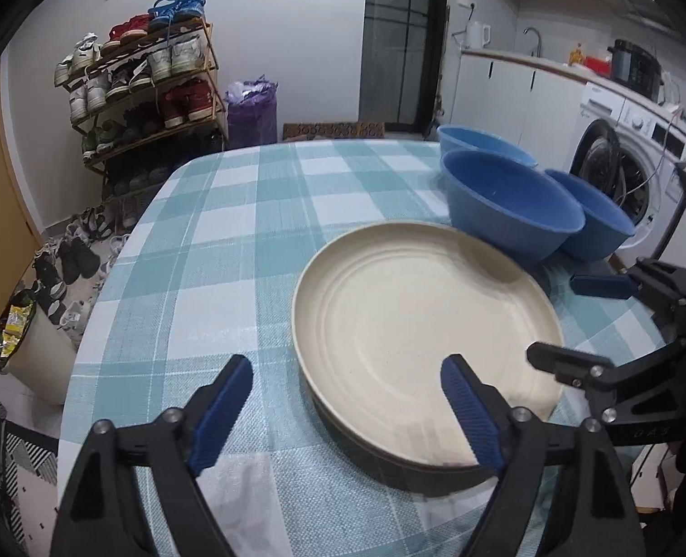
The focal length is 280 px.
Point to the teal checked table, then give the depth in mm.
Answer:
[204, 262], 260 mm

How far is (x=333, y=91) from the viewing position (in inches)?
42.78

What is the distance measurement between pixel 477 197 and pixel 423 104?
81.54 inches

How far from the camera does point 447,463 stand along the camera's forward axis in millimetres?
104

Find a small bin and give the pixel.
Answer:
[27,348]

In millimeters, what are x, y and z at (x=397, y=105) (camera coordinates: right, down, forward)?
(401, -1301, 1776)

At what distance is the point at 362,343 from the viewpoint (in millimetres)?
190

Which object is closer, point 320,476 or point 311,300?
point 320,476

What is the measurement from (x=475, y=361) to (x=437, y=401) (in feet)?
0.152

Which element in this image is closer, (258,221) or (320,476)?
(320,476)

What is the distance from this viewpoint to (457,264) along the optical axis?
241 millimetres

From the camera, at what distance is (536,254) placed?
213 millimetres

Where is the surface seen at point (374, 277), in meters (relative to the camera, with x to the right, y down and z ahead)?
(0.026, -0.001, 0.231)

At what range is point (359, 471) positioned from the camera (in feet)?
0.438

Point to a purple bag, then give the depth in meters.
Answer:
[252, 112], 0.808 meters

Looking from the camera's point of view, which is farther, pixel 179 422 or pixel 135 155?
pixel 135 155

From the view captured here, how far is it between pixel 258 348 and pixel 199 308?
7.2 centimetres

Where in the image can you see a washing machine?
[629,171]

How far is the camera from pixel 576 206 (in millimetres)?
218

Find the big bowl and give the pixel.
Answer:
(507, 203)

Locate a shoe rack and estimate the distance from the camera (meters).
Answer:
[154,136], 0.797 meters

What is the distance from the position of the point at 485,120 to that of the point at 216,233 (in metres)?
1.917

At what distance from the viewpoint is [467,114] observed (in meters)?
1.634
